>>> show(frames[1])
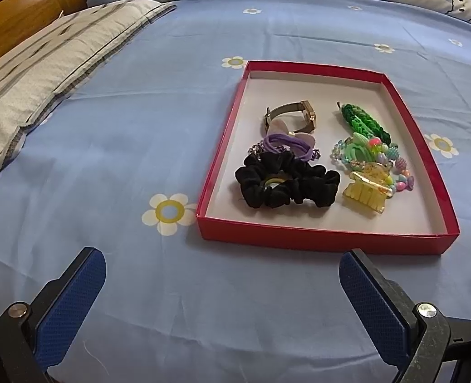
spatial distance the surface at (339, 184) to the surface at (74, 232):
0.245 m.
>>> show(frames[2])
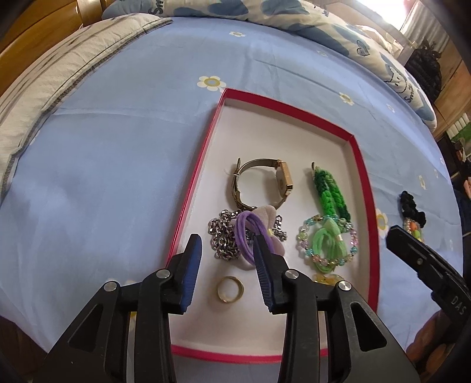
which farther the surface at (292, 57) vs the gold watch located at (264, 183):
The surface at (292, 57).
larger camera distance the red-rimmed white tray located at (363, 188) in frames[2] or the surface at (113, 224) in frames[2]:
The red-rimmed white tray located at (363, 188) in frames[2].
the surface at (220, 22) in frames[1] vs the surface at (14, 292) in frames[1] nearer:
The surface at (14, 292) in frames[1].
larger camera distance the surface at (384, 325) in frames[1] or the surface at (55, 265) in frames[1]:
The surface at (55, 265) in frames[1].
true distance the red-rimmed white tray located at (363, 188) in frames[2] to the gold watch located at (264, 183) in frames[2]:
0.143 m.
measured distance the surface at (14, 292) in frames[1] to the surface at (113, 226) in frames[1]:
0.118 m.
